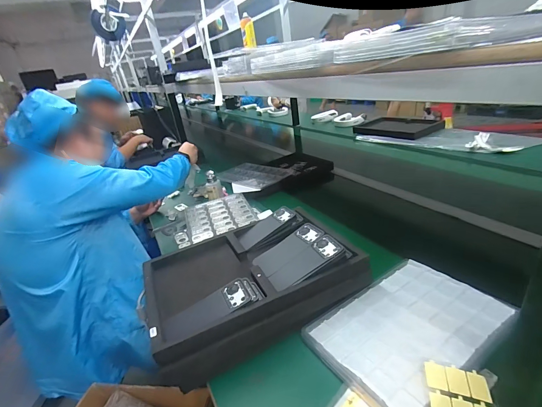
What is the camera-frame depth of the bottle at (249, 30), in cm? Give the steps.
Edge pixels: (244, 11), (250, 48)
Actual size parallel to the image plane ≈ 19.3 cm
Apparent size = √((250 - 244)² + (48 - 11)²) = 37 px
Focal length ≈ 290 px
Distance from the camera = focal length · actual size / apparent size = 290 · 19.3 / 37 = 151.3 cm
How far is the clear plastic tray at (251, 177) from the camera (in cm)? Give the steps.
Edge pixels: (217, 175), (293, 171)
Actual size parallel to the image plane ≈ 34.3 cm
Apparent size = √((293 - 217)² + (175 - 171)²) = 76 px
Distance from the camera = focal length · actual size / apparent size = 290 · 34.3 / 76 = 130.9 cm
